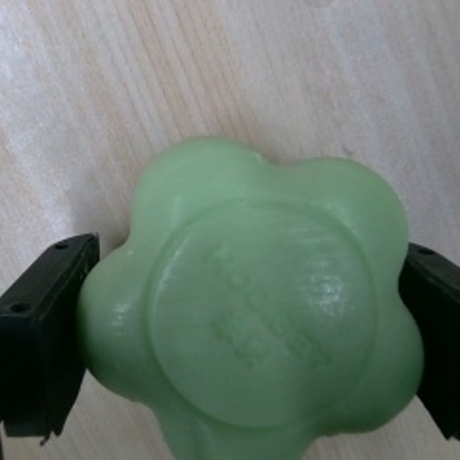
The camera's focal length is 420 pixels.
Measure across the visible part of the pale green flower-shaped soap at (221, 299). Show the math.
True size ≈ 5.4 cm
Edges: (81, 299), (399, 299)
Size in the image = 399 − 81 = 318 px
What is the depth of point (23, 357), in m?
0.065
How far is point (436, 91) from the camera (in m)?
0.099
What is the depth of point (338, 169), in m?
0.071
